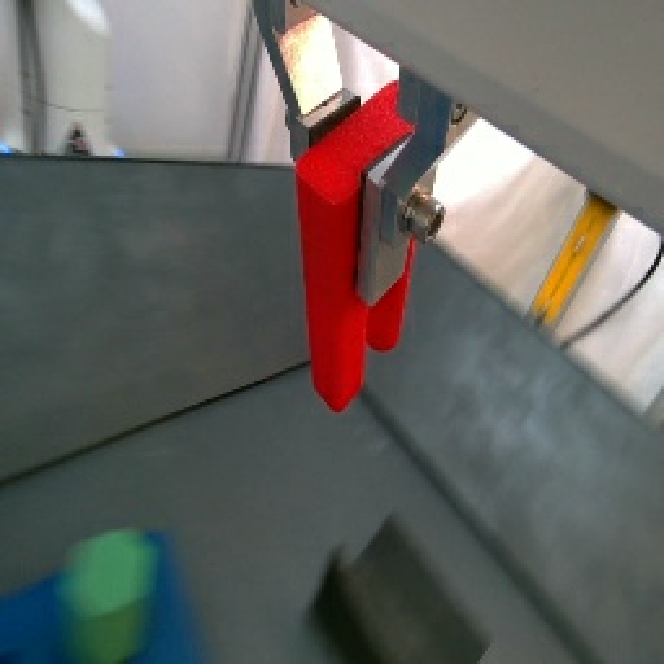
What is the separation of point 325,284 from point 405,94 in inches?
2.11

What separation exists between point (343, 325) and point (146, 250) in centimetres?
34.7

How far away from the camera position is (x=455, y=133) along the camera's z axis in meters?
0.10

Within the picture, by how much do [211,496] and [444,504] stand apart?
278 mm

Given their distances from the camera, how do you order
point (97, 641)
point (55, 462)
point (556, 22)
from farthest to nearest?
point (55, 462) > point (97, 641) > point (556, 22)

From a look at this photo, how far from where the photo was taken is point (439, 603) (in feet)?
1.22

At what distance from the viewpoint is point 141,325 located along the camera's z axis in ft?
1.39

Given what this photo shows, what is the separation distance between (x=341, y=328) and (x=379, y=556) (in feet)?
0.99

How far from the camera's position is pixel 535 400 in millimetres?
504

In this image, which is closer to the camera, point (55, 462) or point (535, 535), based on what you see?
point (55, 462)

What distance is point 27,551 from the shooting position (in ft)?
1.04

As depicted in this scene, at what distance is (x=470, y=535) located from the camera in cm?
47.5

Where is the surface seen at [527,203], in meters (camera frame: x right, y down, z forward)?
(0.302, -0.146, 0.598)

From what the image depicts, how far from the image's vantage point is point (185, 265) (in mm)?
459

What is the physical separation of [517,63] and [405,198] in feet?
0.14

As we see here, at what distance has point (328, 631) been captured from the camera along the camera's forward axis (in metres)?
0.34

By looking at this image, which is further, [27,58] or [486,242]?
[486,242]

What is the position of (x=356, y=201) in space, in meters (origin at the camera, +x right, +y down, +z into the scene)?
(0.010, -0.030, 0.119)

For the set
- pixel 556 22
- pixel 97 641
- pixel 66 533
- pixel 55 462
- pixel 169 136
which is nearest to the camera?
pixel 556 22

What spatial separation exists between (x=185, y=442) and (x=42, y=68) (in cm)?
37.3

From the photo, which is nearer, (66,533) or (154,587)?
(154,587)

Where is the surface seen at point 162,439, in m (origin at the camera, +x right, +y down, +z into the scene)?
(-0.170, 0.082, 0.423)

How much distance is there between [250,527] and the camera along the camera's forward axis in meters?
0.39
